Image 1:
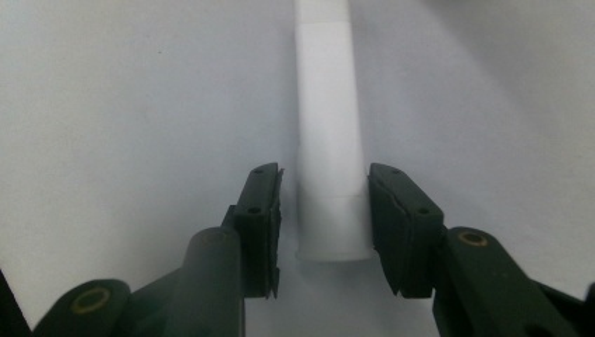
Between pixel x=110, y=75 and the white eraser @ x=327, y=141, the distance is 9.9 cm.
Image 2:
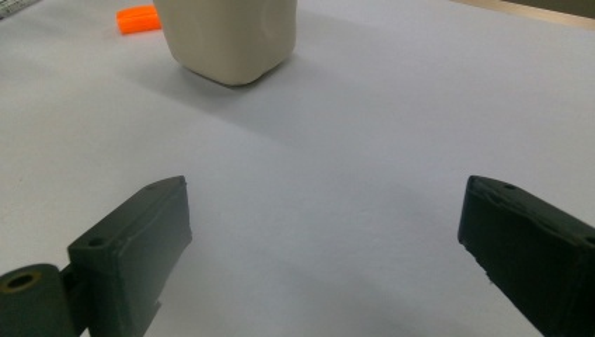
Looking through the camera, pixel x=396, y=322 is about 12.2 cm away.
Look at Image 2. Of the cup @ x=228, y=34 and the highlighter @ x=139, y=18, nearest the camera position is the cup.
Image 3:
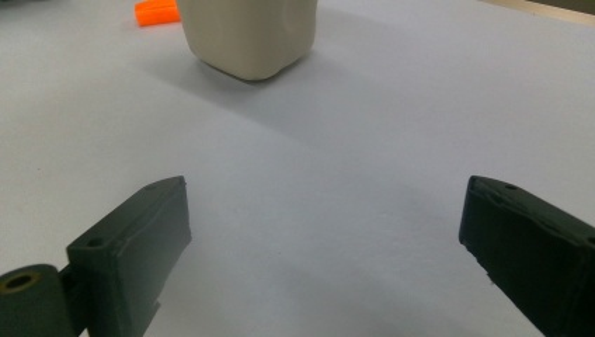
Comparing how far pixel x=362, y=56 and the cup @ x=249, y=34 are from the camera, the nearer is the cup @ x=249, y=34.
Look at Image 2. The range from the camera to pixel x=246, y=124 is 20.1 cm.
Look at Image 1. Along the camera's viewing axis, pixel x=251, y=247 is 6.8 cm out.
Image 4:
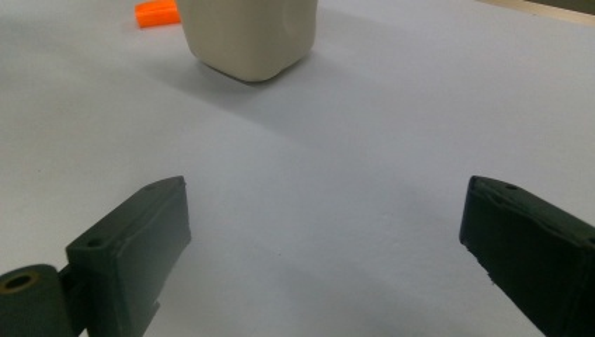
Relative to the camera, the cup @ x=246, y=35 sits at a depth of 19.1 cm.
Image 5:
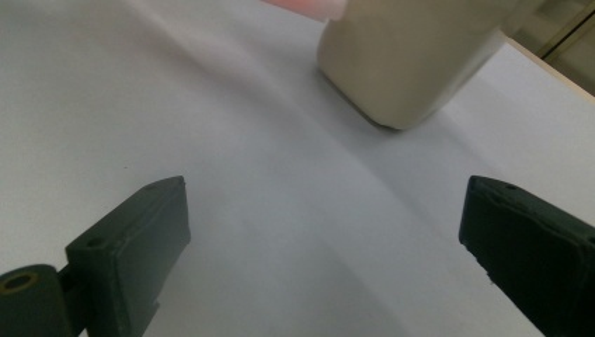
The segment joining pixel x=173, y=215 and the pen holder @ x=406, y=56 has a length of 12.9 cm.
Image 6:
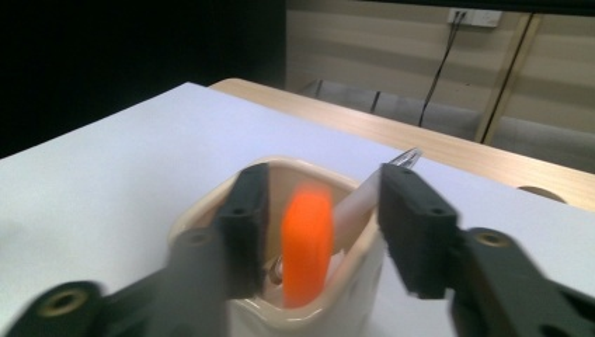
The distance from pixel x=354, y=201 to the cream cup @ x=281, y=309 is 5.5 cm.
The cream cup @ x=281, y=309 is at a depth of 10.1 cm.
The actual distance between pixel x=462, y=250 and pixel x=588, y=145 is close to 195.3 cm.
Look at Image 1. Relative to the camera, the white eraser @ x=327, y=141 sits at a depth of 8.1 cm.
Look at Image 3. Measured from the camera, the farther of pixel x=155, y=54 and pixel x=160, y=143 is pixel x=155, y=54.
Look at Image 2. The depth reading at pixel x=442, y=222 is 15.3 cm.
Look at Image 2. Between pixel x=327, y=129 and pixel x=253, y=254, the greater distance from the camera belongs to pixel x=327, y=129.
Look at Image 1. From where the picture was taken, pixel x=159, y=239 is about 11.5 cm away.
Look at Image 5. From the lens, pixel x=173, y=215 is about 8.1 cm away.
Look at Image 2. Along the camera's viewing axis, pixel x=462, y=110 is 21.3 cm out.
